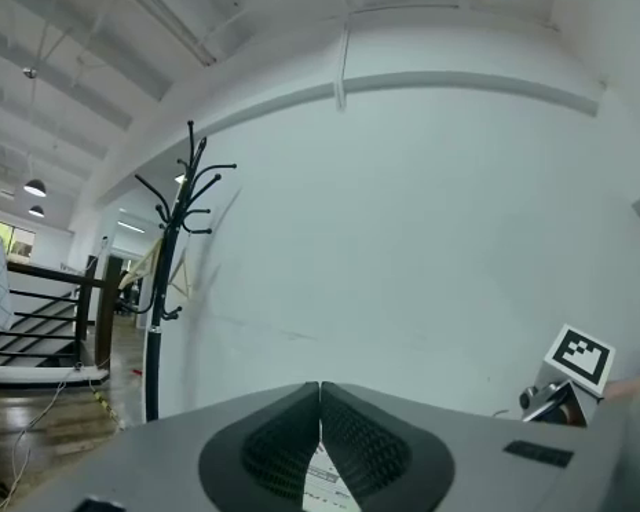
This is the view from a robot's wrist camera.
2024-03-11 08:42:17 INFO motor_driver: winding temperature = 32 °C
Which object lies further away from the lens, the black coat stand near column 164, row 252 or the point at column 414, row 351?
black coat stand near column 164, row 252
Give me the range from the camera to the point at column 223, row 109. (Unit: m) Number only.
1.174
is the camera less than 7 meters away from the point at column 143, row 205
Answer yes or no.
yes
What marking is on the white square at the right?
It has a black and white blocky marker pattern, like a fiducial tag.
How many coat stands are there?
Just one
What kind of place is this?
An indoor room with white walls
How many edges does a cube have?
A cube has 12 edges.
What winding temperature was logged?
The logged winding temperature was 32 °C.
